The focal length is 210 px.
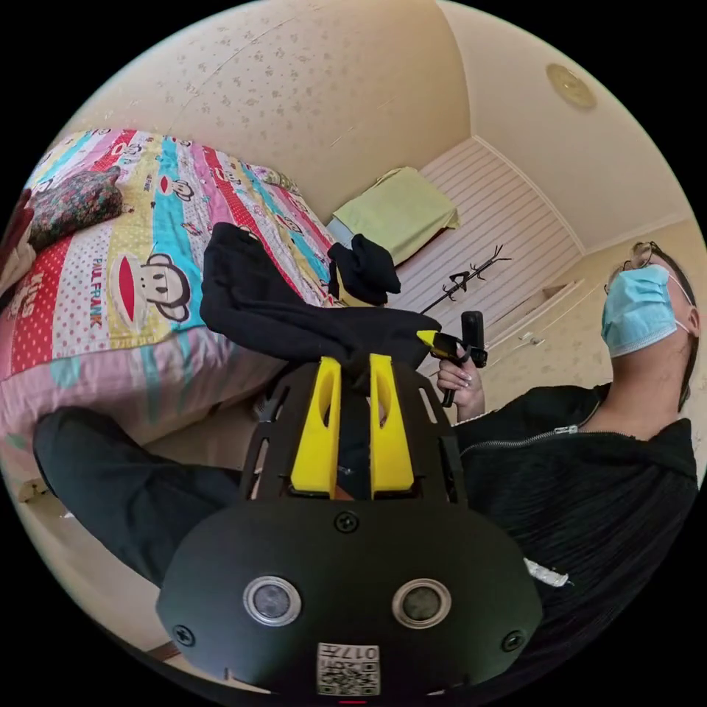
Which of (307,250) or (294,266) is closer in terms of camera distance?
(294,266)

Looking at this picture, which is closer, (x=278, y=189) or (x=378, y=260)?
(x=378, y=260)

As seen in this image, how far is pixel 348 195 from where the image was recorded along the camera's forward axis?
2022 millimetres

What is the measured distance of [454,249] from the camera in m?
2.24

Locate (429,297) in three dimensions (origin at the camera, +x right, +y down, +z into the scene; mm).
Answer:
(948, -819, 2555)

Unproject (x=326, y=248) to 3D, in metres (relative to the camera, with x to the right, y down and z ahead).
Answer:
(-0.190, -0.691, 1.170)

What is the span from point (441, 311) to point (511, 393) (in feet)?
6.24

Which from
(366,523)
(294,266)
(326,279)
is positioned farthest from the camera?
(326,279)

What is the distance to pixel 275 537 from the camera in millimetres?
40

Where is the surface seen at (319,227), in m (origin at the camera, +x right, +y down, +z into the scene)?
(-0.274, -0.971, 1.330)

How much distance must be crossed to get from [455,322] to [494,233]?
128.0 centimetres

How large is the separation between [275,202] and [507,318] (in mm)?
2621

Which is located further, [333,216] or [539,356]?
[333,216]

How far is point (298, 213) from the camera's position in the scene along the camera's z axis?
1.21m

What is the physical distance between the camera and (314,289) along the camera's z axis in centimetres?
76.4

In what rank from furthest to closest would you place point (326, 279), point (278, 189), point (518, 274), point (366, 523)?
point (518, 274)
point (278, 189)
point (326, 279)
point (366, 523)

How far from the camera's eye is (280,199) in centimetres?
113.3

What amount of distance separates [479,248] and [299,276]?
2.45 meters

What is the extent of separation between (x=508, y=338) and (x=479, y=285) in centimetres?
109.6

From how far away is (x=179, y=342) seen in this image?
300 millimetres

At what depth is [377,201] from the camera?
2022mm

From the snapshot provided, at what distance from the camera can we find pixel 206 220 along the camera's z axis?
51.1cm

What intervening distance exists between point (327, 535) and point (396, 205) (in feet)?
8.93
